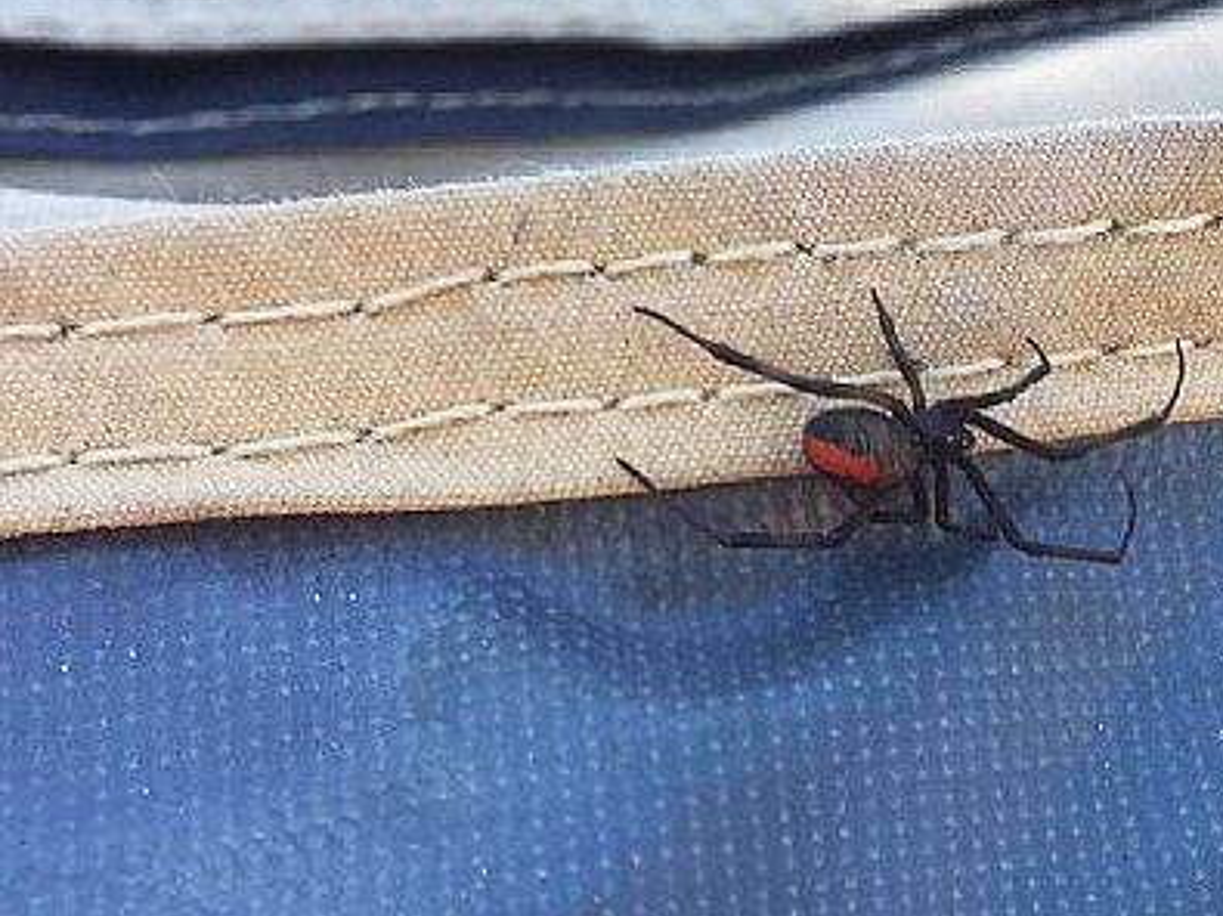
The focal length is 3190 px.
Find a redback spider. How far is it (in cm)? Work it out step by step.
Location: (914, 453)
Edges: (623, 465), (1131, 490)
Size in pixels = √((1131 - 623)² + (490 - 465)²) = 509 px
Real size ≈ 3.0 cm
Distance from the camera = focal length · real size / size in pixels = 3190 · 3.0 / 509 = 18.8 cm
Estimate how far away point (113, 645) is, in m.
0.18
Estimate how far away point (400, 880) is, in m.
0.18
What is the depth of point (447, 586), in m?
0.19
